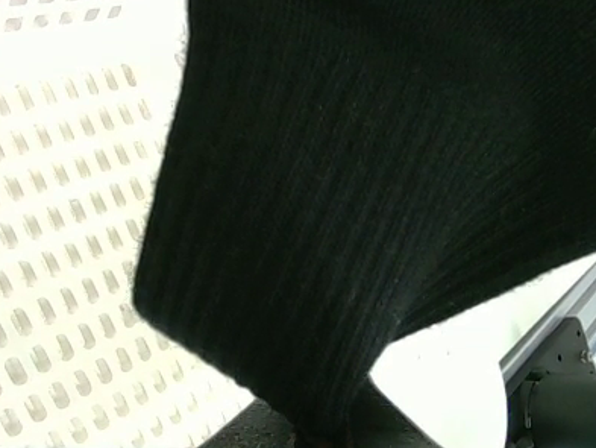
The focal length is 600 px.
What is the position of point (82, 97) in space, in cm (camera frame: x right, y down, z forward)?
(-9.0, -5.2, 25.9)

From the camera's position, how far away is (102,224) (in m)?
0.255

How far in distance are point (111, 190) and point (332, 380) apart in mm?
195

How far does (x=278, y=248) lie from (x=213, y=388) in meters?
0.204

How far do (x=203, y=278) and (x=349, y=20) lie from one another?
0.043 m

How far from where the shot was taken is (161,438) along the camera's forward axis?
0.254 m

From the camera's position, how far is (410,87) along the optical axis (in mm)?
88

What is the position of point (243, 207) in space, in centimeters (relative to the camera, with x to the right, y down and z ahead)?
(-0.8, -0.2, 8.7)

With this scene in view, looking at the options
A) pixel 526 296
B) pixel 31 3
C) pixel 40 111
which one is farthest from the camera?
pixel 526 296

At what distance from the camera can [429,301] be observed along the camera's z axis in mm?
98

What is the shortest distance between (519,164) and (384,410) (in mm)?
45

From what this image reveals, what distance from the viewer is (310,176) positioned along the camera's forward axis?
0.087 m

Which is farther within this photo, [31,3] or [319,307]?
[31,3]

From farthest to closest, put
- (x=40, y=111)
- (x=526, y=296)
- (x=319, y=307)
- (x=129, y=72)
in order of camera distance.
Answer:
1. (x=526, y=296)
2. (x=129, y=72)
3. (x=40, y=111)
4. (x=319, y=307)

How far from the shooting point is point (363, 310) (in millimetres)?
89

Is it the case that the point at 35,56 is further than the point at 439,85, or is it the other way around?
the point at 35,56

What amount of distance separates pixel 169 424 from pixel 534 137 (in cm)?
21.6

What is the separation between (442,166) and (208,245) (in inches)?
1.45

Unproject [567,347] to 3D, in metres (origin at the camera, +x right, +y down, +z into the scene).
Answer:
(0.222, 0.101, 0.470)

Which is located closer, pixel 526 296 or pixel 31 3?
pixel 31 3

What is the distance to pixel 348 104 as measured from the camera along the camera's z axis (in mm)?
87

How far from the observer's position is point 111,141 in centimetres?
26.4

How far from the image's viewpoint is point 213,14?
0.089 meters
